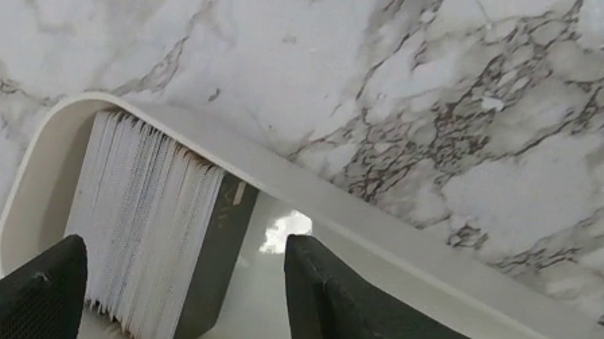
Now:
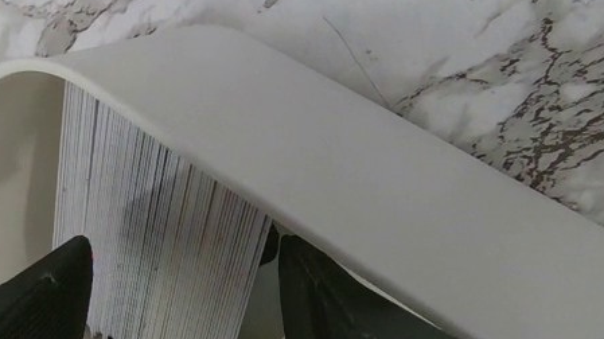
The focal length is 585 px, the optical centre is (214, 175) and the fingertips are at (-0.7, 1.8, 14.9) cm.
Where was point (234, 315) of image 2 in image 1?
[188, 272]
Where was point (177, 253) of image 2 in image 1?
[153, 225]
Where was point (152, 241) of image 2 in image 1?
[137, 219]
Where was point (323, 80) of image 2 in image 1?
[244, 138]
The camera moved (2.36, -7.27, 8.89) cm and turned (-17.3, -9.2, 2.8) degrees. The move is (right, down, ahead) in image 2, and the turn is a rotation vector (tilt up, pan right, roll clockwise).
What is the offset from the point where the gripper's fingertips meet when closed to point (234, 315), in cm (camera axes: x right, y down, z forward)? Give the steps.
Match in image 1: (188, 272)
Lens distortion: small
With the camera's turn undone = (188, 272) rotated by (17.3, 9.2, -2.8) degrees = (283, 93)
Shift in y = 93 - 315 = -222 px
Pixels from centre = 93 - 175 = -82 px
Depth = (focal length * move down - pixels from centre * move ahead) / shift = (585 * (-7.27) - (-82) * 8.89) / (-222) = (-4252.95 - (-728.98)) / (-222) = -3523.97 / (-222) = 15.9 cm
Right of the camera = (x - centre x) * depth / focal length = (234 - 214) * 15.9 / 585 = 0.5 cm
Down from the camera = (y - centre y) * depth / focal length = (315 - 175) * 15.9 / 585 = 3.8 cm
From the fingertips = (right, down, depth) - fingertips = (0.5, 3.8, 15.9) - (-0.7, 1.8, 14.9) = (1.2, 2.0, 1.0) cm
Is that point where the fingertips would close? no
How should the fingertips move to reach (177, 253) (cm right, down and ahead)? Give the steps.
Match in image 1: (153, 225)
Lens distortion: small
With the camera's turn undone = (153, 225) rotated by (17.3, 9.2, -2.8) degrees = (246, 47)
Shift in y = 47 - 253 = -206 px
Pixels from centre = 47 - 175 = -128 px
Depth = (focal length * move down - pixels from centre * move ahead) / shift = (585 * (-7.27) - (-128) * 8.89) / (-206) = (-4252.95 - (-1137.92)) / (-206) = -3115.03 / (-206) = 15.1 cm
Right of the camera = (x - centre x) * depth / focal length = (177 - 214) * 15.1 / 585 = -1.0 cm
Down from the camera = (y - centre y) * depth / focal length = (253 - 175) * 15.1 / 585 = 2.0 cm
From the fingertips = (right, down, depth) - fingertips = (-1.0, 2.0, 15.1) - (-0.7, 1.8, 14.9) = (-0.3, 0.2, 0.2) cm
Is that point where the fingertips would close? yes
